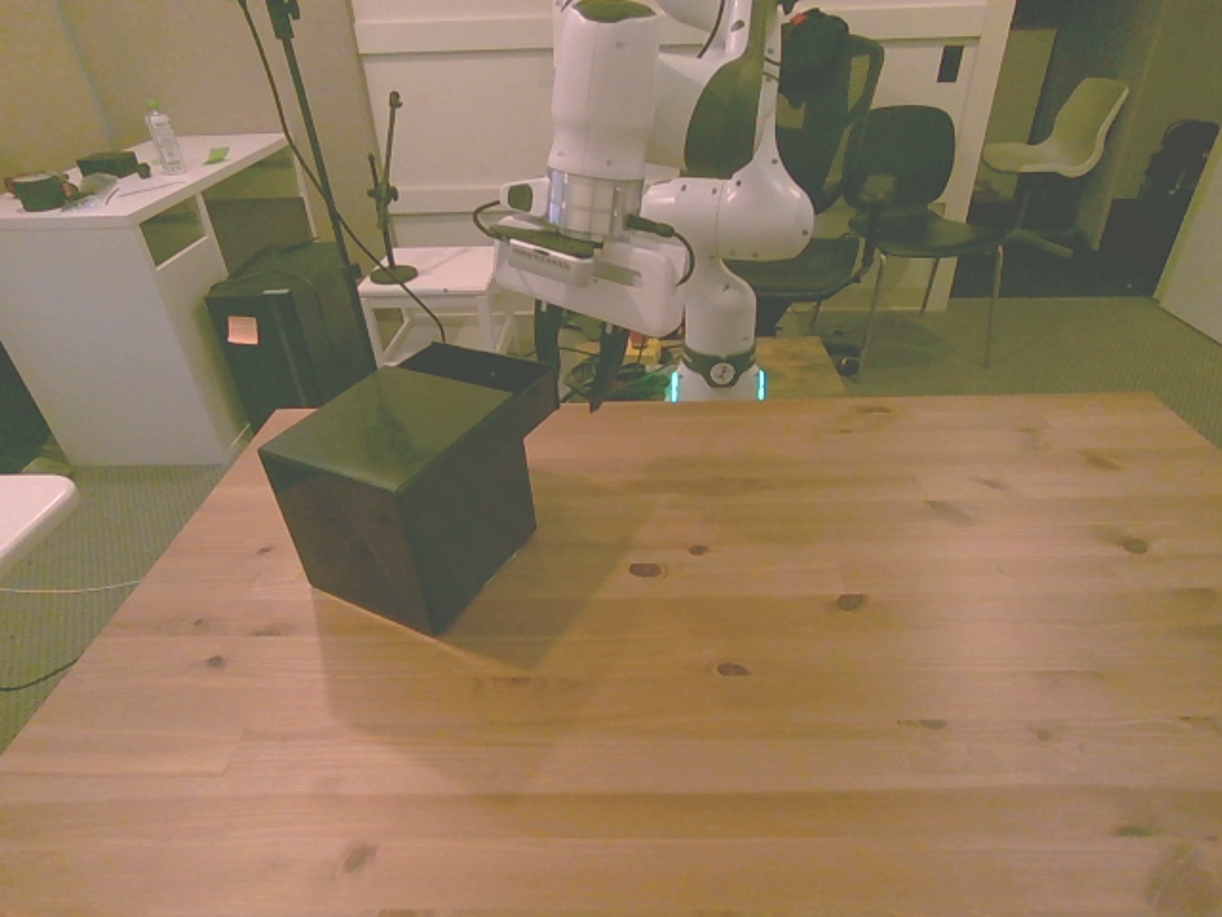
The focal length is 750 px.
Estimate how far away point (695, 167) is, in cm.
68.8
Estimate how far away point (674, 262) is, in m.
0.639
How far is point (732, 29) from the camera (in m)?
0.704
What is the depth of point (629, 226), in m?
0.649
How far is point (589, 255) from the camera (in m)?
0.670
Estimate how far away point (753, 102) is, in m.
0.649
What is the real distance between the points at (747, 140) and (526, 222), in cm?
21.0
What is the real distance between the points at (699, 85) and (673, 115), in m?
0.033
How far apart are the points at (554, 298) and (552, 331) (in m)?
0.039
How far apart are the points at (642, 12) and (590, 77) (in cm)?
6.3
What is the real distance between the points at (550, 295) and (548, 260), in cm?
3.2
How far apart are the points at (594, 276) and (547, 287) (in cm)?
5.8
